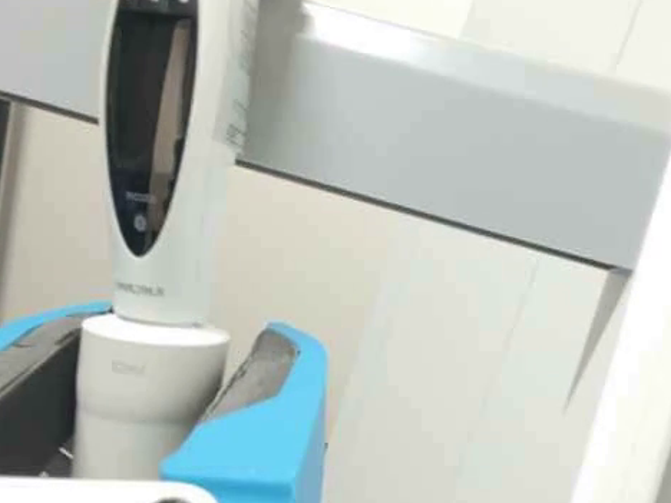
(1) Need to know if the surface at (95, 32) is further from the camera than the surface at (425, 347). Reply YES or NO.
Solution: NO.
(2) Need to know if the surface at (124, 132) is further from the camera than the surface at (430, 277). Reply YES or NO.
Solution: NO.
(3) Need to know if the surface at (665, 175) is further from the camera than the surface at (380, 353). Reply YES or NO.
Solution: NO.
(4) Measure the straight-line distance from the surface at (665, 175) to the surface at (564, 304). [m]
Solution: Between the surface at (665, 175) and the surface at (564, 304), the distance is 0.13 m.
(5) How far from the surface at (380, 353) is the surface at (124, 132) in m?
Solution: The vector from the surface at (124, 132) to the surface at (380, 353) has a length of 0.34 m.
